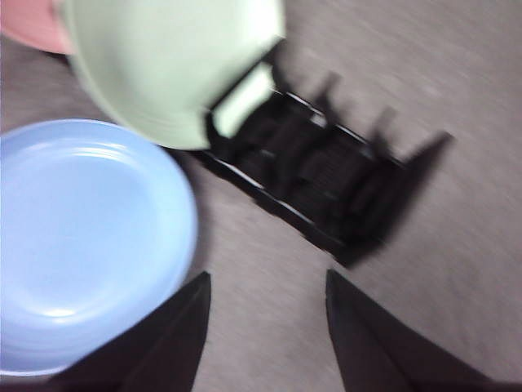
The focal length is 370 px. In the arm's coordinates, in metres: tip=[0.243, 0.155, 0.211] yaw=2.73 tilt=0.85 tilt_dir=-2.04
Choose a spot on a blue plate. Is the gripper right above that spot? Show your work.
Blue plate: pixel (100, 216)
Going straight down, the gripper lands at: (248, 343)
Offset right in the image ≈ -0.129 m
Offset up in the image ≈ 0.095 m
Image right, in the arm's axes = (cos(yaw), sin(yaw)) = (cos(2.73), sin(2.73)) = (-0.916, 0.400)
Image up, in the arm's axes = (-sin(yaw), cos(yaw)) = (-0.400, -0.916)
Move = offset right × image right + offset up × image up = -0.129 × (-0.916, 0.400) + 0.095 × (-0.400, -0.916) = (0.080, -0.139) m
New position = tip + move = (0.243, 0.155) + (0.080, -0.139) = (0.323, 0.016) m
Distance to move = √(0.080² + (-0.139)²) = 0.160 m
Lined up (within 0.02 m)? 0.160 ≥ 0.02, so no
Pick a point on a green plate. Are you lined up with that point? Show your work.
Green plate: pixel (155, 60)
Going straight down, the gripper lands at: (248, 343)
Offset right in the image ≈ -0.087 m
Offset up in the image ≈ 0.205 m
Image right, in the arm's axes = (cos(yaw), sin(yaw)) = (cos(2.73), sin(2.73)) = (-0.916, 0.400)
Image up, in the arm's axes = (-sin(yaw), cos(yaw)) = (-0.400, -0.916)
Move = offset right × image right + offset up × image up = -0.087 × (-0.916, 0.400) + 0.205 × (-0.400, -0.916) = (-0.002, -0.223) m
New position = tip + move = (0.243, 0.155) + (-0.002, -0.223) = (0.241, -0.068) m
Distance to move = √((-0.002)² + (-0.223)²) = 0.223 m
Lined up (within 0.02 m)? 0.223 ≥ 0.02, so no
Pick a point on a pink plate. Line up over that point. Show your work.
Pink plate: pixel (29, 20)
Going straight down, the gripper lands at: (248, 343)
Offset right in the image ≈ -0.203 m
Offset up in the image ≈ 0.248 m
Image right, in the arm's axes = (cos(yaw), sin(yaw)) = (cos(2.73), sin(2.73)) = (-0.916, 0.400)
Image up, in the arm's axes = (-sin(yaw), cos(yaw)) = (-0.400, -0.916)
Move = offset right × image right + offset up × image up = -0.203 × (-0.916, 0.400) + 0.248 × (-0.400, -0.916) = (0.087, -0.308) m
New position = tip + move = (0.243, 0.155) + (0.087, -0.308) = (0.330, -0.153) m
Distance to move = √(0.087² + (-0.308)²) = 0.320 m
Already lined up (within 0.02 m)? 0.320 ≥ 0.02, so no
